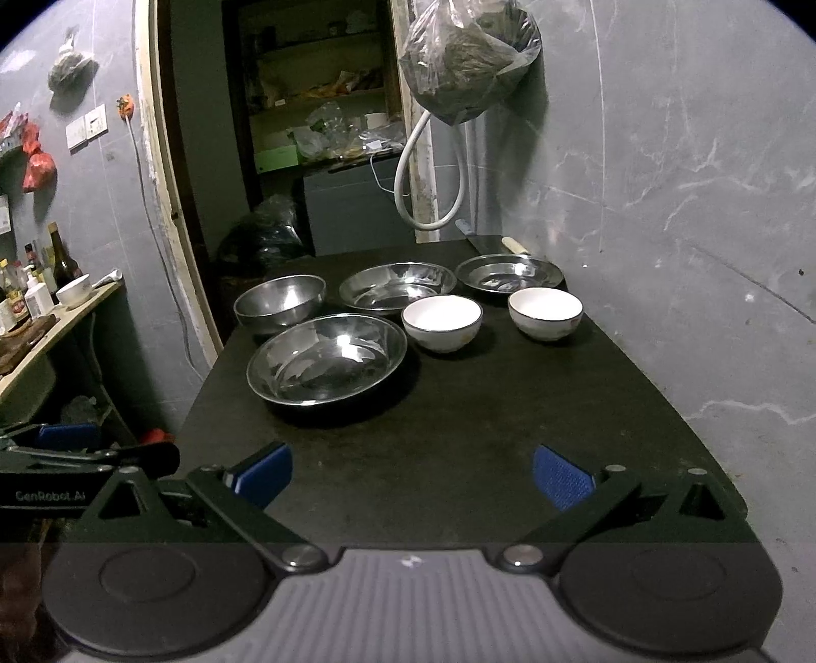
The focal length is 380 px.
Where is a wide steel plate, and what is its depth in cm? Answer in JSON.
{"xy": [326, 357], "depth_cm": 40.3}
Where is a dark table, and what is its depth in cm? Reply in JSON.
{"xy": [510, 434], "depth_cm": 29.5}
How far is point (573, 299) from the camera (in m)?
0.411
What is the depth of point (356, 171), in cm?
122.2
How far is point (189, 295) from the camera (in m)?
0.993
